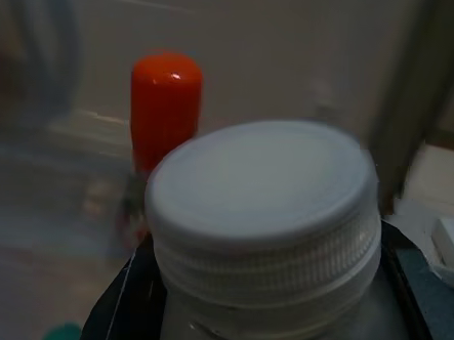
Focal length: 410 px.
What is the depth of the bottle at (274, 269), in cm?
6.5
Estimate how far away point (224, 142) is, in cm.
7.7
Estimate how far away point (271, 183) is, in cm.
6.5
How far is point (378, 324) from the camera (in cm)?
6.8
